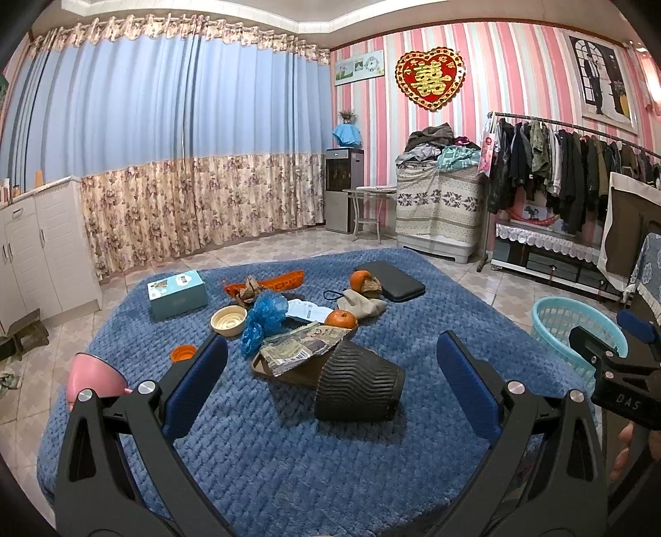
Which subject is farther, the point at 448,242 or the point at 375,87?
the point at 375,87

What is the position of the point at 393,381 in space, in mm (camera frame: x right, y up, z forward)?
(56, -105, 204)

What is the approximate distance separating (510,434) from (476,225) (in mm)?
2325

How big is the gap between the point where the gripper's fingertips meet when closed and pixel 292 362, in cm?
13.3

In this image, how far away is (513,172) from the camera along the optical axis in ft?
4.858

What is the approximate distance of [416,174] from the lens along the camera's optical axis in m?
2.122

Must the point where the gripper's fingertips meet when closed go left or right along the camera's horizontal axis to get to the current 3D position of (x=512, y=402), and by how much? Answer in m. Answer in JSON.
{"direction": "right", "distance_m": 0.055}

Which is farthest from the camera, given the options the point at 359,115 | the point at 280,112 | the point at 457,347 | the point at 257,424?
the point at 359,115

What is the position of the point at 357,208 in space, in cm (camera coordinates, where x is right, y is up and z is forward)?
(31.3, 63.5, 293.1)

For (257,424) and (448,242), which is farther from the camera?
(448,242)

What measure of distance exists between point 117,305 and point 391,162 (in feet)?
9.962

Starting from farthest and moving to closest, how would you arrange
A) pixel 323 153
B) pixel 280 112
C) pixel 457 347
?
pixel 323 153
pixel 280 112
pixel 457 347

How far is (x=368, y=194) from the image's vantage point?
273.3 cm

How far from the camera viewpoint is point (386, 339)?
0.348m

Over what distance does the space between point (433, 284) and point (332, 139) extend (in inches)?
124.81

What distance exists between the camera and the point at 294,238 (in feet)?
9.487

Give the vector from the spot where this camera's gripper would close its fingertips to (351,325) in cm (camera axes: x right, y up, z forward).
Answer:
(2.9, -5.3, 22.4)

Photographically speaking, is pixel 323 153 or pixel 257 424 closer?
pixel 257 424

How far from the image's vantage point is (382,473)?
0.161m

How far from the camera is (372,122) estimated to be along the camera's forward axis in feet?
9.068

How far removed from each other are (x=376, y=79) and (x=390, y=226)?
1.870 metres

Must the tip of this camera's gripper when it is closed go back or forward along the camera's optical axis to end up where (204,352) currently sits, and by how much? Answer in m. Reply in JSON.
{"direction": "back", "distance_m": 0.043}

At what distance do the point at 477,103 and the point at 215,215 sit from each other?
292.7 cm

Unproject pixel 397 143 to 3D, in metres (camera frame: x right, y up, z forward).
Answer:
(0.766, 1.373, 2.651)

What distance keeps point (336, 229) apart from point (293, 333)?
2904 millimetres

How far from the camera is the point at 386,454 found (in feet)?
0.594

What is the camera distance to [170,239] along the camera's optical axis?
2.074 metres
